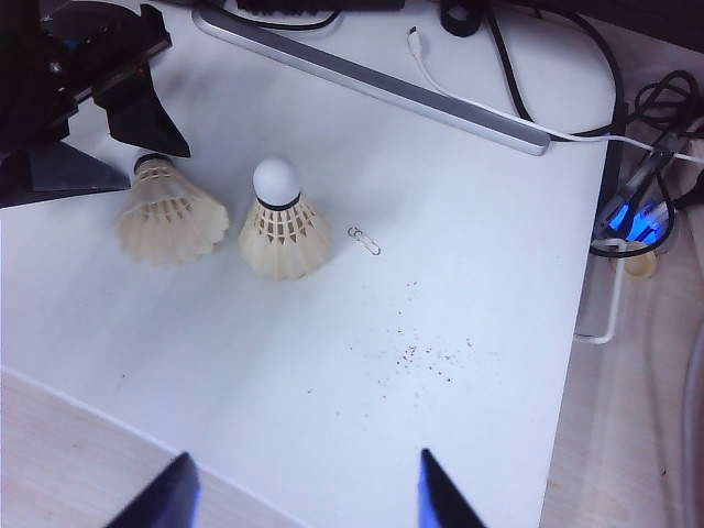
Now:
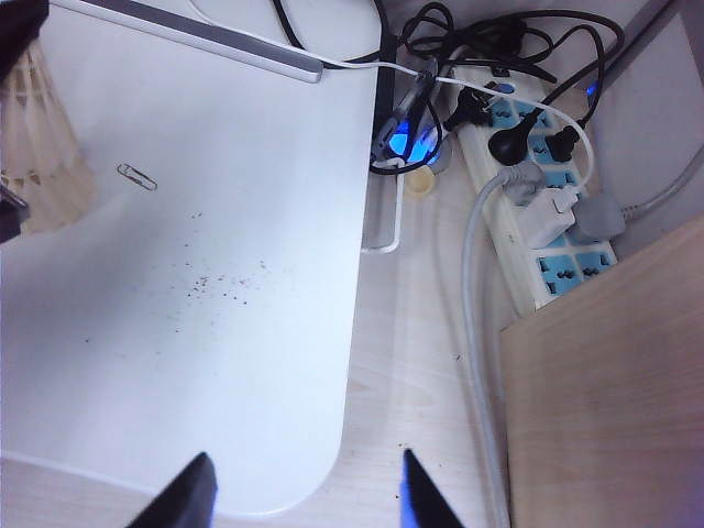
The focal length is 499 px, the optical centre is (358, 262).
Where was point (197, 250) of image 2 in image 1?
[409, 318]
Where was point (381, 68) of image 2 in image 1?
[611, 142]
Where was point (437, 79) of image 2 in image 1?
[673, 156]
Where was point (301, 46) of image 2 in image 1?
[529, 118]
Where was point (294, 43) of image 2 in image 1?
[522, 114]
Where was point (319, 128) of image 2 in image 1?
[539, 204]
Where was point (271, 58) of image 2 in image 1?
[497, 130]
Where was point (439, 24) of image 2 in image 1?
[681, 93]
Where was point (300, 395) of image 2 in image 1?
[495, 489]
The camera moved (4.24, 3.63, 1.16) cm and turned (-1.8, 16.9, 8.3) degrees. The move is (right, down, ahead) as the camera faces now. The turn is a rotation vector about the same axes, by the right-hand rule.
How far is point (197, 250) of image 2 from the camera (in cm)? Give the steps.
In image 1: (409, 318)
Lens distortion: small
With the camera's turn undone = (409, 318) rotated by (1.8, -16.9, -8.3) degrees = (268, 305)
Parallax in x = 268 - 197 = 71 px
Pixels from centre = 268 - 358 = -90 px
Depth = (focal length * move right - pixels from centre * move ahead) / parallax = (499 * 4.24 - (-90) * 1.16) / 71 = (2115.76 - (-104.4)) / 71 = 2220.16 / 71 = 31.3 cm
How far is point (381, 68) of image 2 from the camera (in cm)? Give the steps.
In image 1: (611, 142)
Lens distortion: small
With the camera's turn undone = (611, 142) rotated by (1.8, -16.9, -8.3) degrees = (429, 115)
Parallax in x = 429 - 381 = 48 px
Pixels from centre = 429 - 358 = 71 px
Depth = (focal length * move right - pixels from centre * move ahead) / parallax = (499 * 4.24 - 71 * 1.16) / 48 = (2115.76 - 82.36) / 48 = 2033.4 / 48 = 42.4 cm
